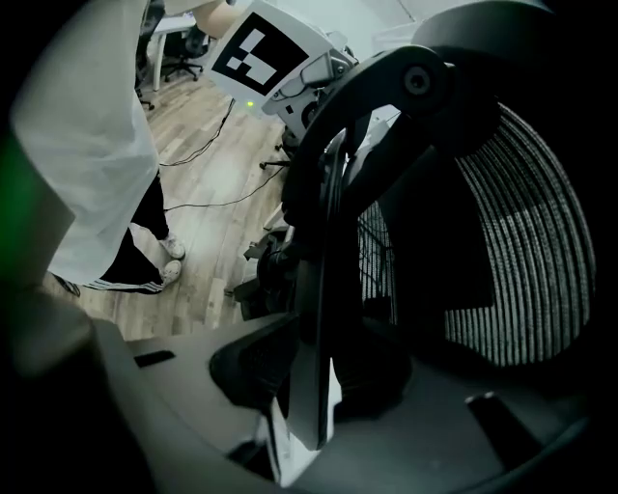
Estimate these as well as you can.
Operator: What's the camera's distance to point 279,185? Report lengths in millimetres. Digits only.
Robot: 1267
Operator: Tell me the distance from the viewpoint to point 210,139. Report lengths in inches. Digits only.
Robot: 36.8
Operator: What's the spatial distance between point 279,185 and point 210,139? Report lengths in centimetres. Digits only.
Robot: 74.0
